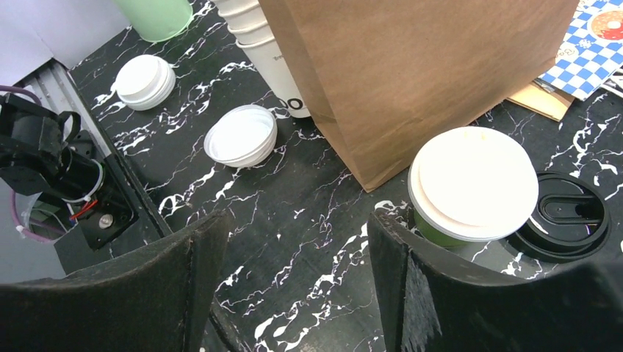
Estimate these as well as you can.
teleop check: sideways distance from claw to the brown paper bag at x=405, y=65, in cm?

My estimate is 7.3cm to the right.

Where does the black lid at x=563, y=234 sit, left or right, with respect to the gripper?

Right for the black lid at x=563, y=234.

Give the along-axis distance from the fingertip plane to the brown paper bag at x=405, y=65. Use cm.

Around 11.4cm forward.

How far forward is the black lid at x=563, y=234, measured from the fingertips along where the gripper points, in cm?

5.9cm in the pointing direction.

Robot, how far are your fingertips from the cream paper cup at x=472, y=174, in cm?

Around 15.2cm, I'd say.

